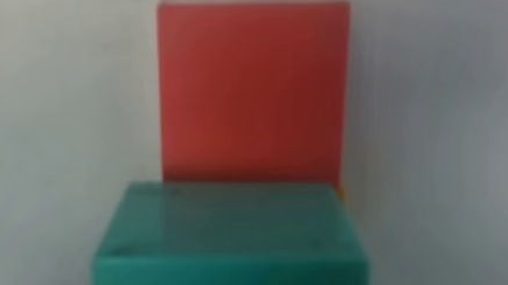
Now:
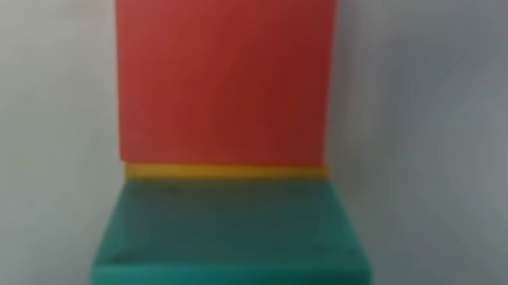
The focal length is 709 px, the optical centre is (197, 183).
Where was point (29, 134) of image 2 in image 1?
[55, 153]
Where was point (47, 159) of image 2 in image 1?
[69, 175]
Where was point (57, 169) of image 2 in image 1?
[78, 185]
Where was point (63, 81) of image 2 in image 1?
[87, 106]
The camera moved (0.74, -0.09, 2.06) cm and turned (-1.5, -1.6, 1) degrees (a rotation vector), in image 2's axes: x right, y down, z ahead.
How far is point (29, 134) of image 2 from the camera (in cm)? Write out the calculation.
Match in image 1: (55, 153)
Lens distortion: small
Corrected for the turn = (55, 153) rotated by (1.5, 1.6, -1) degrees = (75, 137)
Disparity in x = 75 - 29 = 46 px
Pixels from centre = 75 - 197 = -122 px
Depth = (focal length * move right - pixels from centre * move ahead) / disparity = (709 * 0.74 - (-122) * 2.06) / 46 = (524.66 - (-251.32)) / 46 = 775.98 / 46 = 16.9 cm
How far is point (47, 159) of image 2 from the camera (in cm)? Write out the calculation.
Match in image 1: (69, 175)
Lens distortion: small
Corrected for the turn = (69, 175) rotated by (1.5, 1.6, -1) degrees = (89, 159)
Disparity in x = 89 - 47 = 42 px
Pixels from centre = 89 - 197 = -108 px
Depth = (focal length * move right - pixels from centre * move ahead) / disparity = (709 * 0.74 - (-108) * 2.06) / 42 = (524.66 - (-222.48)) / 42 = 747.14 / 42 = 17.8 cm
